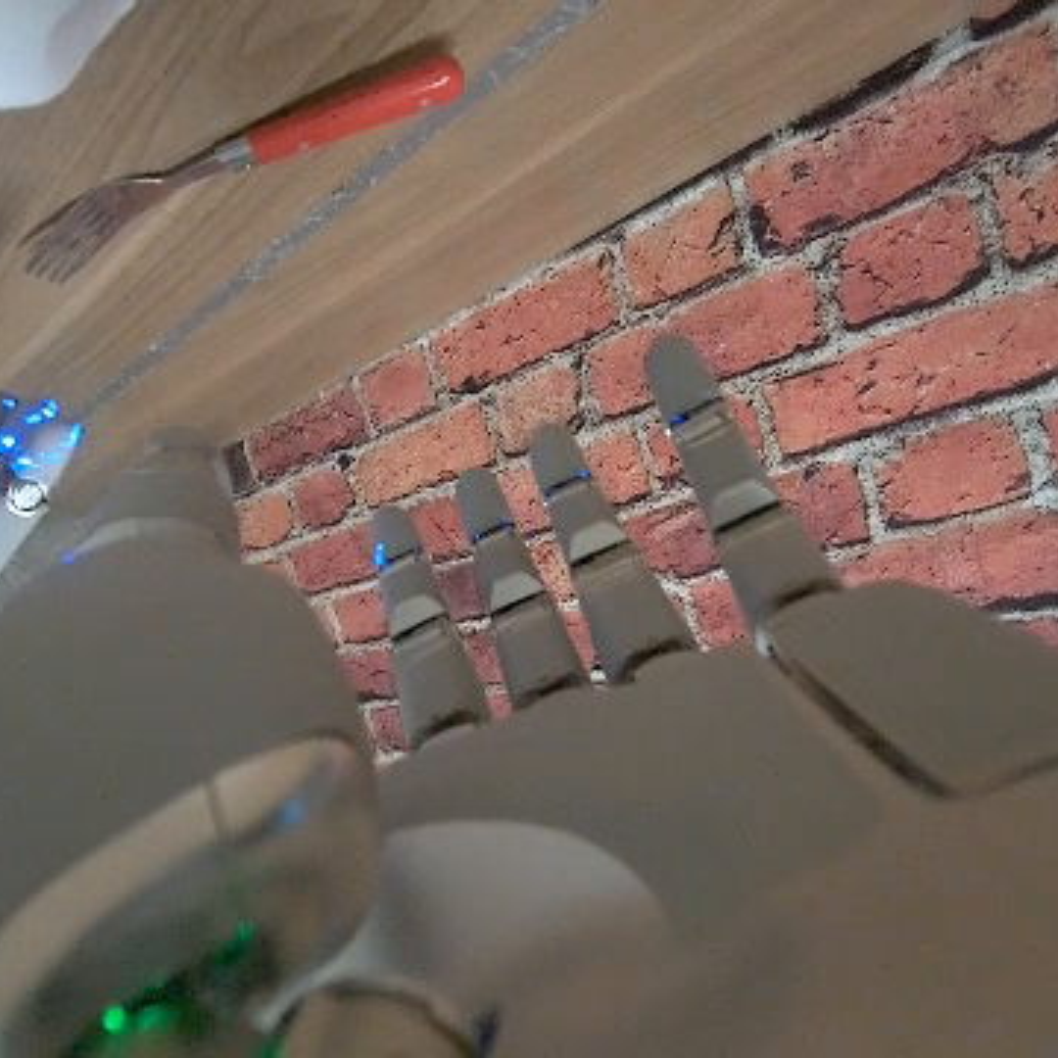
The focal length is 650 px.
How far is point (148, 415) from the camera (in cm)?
57.9
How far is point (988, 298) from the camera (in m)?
0.430
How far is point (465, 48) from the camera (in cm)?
26.4
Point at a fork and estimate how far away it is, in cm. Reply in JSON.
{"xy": [63, 245], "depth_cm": 29.5}
